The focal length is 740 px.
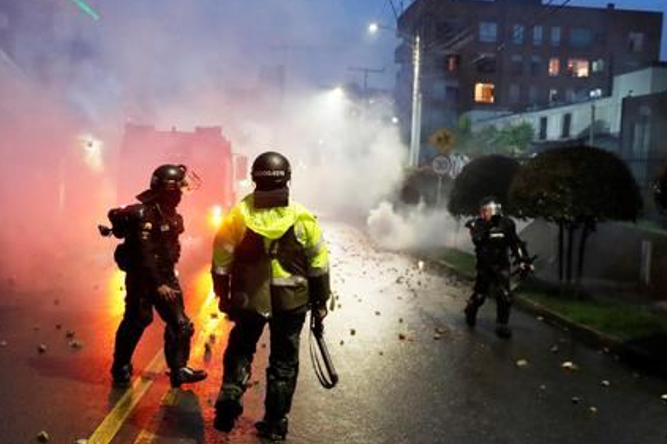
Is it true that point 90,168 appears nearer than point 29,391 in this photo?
No

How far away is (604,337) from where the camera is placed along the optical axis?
30.6 ft

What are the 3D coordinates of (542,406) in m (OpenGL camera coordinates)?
(1.75, -1.55, -6.39)

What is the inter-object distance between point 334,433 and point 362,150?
7353 centimetres

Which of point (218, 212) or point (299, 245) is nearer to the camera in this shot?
point (299, 245)

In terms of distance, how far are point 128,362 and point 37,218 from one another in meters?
15.0

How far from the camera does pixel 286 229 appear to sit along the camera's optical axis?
4.98 meters

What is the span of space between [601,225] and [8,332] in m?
13.6

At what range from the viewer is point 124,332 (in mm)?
6159

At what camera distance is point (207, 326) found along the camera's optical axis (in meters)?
8.83

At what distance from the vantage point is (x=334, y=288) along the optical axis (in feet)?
42.8

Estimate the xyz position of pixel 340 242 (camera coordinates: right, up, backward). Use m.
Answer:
(0.21, -0.65, -23.44)

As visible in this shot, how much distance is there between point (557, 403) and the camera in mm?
6533

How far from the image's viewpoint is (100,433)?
494 cm

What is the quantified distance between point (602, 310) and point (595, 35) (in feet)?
223

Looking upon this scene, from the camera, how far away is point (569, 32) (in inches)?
2842

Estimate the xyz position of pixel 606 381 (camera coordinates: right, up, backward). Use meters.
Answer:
(2.66, -1.56, -7.51)

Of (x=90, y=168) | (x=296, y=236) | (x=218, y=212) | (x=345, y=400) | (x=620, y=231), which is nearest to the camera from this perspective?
(x=296, y=236)

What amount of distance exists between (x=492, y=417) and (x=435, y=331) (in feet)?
11.7

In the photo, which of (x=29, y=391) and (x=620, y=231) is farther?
(x=620, y=231)

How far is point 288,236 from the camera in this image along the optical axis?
501 centimetres

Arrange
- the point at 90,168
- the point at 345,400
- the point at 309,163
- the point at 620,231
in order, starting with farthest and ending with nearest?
the point at 309,163, the point at 90,168, the point at 620,231, the point at 345,400

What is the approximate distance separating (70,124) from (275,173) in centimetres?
2002
